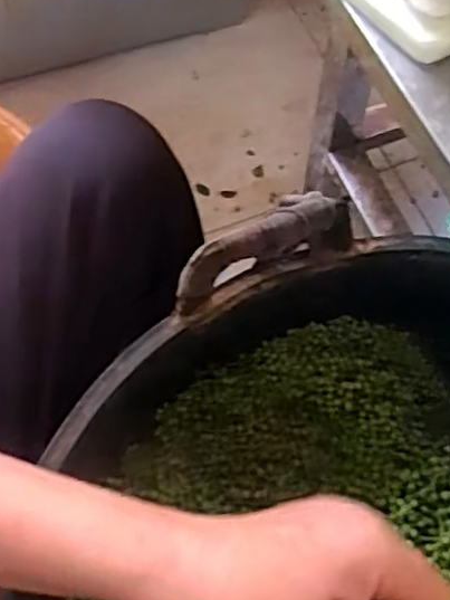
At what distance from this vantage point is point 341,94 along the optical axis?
68.5 centimetres

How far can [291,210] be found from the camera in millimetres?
435

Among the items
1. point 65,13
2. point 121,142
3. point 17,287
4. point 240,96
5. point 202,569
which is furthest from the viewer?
point 240,96

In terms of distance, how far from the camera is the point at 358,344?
0.56m

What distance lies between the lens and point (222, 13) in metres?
1.12

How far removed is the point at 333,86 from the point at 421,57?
15.9 cm

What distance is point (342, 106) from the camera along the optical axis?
71.3cm

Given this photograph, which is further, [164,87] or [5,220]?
[164,87]

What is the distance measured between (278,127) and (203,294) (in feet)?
2.30

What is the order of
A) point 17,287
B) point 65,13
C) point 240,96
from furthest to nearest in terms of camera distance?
point 240,96
point 65,13
point 17,287

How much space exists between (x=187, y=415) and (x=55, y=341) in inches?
6.43

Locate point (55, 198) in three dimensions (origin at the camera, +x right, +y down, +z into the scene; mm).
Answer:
(-127, -77, 548)

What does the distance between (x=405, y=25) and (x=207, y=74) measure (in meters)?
0.63

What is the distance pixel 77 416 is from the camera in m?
0.41

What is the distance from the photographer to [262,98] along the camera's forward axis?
3.612 feet

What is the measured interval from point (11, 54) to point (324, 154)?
53.0 cm

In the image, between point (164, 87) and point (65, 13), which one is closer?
point (65, 13)

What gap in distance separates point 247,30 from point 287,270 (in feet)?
2.67

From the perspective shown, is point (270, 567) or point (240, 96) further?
point (240, 96)

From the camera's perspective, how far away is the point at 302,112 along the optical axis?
1.08m

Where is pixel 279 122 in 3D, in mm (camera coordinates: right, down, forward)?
(83, -271, 1086)

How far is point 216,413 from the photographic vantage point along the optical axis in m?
0.51

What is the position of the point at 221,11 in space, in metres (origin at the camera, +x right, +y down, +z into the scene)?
(-0.006, -0.458, 1.117)
